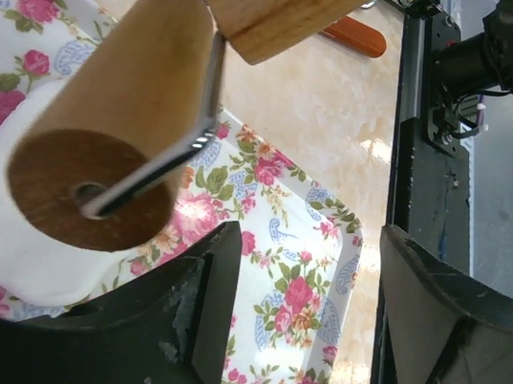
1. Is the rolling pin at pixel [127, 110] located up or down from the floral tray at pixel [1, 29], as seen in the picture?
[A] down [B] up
A
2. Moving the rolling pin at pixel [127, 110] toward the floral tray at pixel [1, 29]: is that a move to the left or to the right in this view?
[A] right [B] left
B
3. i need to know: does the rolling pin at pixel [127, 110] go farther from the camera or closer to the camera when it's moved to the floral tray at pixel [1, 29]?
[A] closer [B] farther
B
